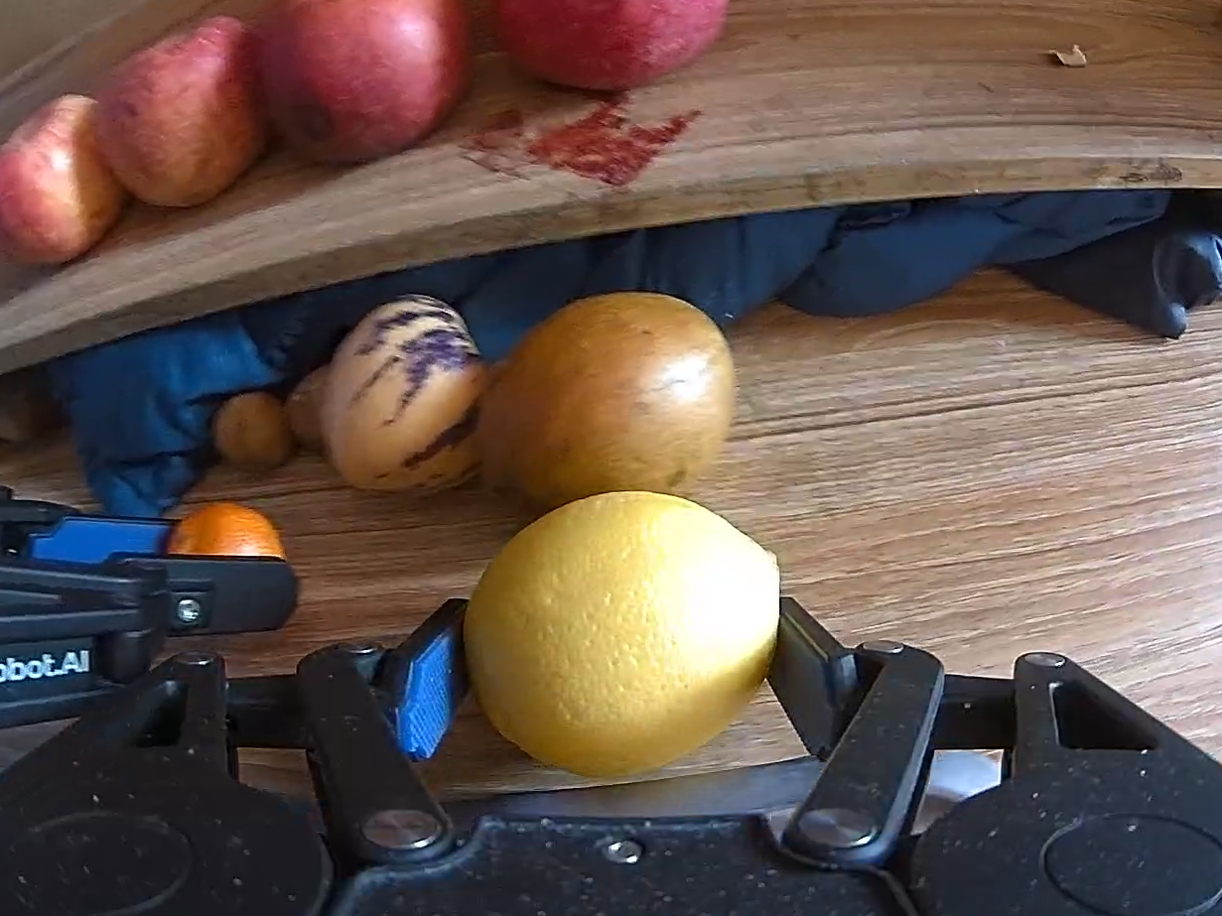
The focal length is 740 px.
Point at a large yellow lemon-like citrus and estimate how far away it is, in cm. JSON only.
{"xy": [620, 627], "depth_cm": 11.2}
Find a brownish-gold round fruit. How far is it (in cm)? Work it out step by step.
Position in the image: (614, 394)
Endpoints: (482, 413), (734, 381)
Size in the image = sqrt((734 - 482)^2 + (413 - 381)^2) = 254 px
True size: about 6.1 cm
Distance from the camera = focal length * true size / size in the image = 740 * 6.1 / 254 = 17.8 cm
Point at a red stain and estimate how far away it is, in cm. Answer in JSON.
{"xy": [604, 148], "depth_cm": 18.9}
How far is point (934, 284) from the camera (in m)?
0.22
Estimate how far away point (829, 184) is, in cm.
17.5
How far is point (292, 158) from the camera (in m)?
0.22
